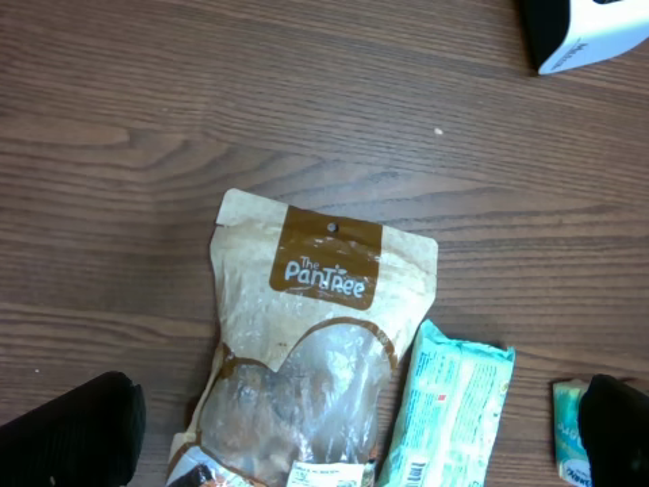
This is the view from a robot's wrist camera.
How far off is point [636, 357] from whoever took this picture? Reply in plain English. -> Close to 346 millimeters.
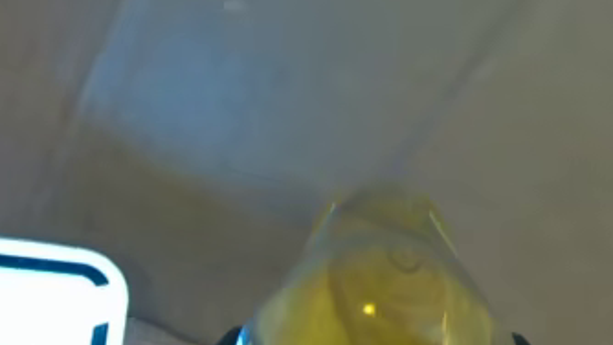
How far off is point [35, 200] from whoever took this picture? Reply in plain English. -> Close to 344 millimeters.
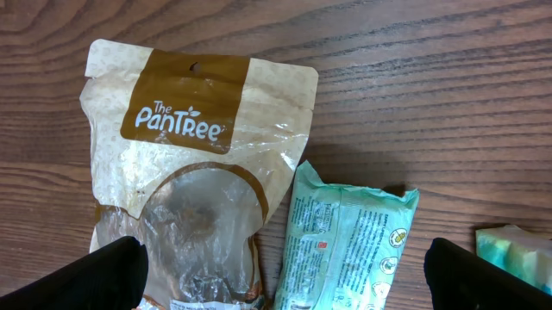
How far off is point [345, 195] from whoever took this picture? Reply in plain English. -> Close to 166 millimeters.
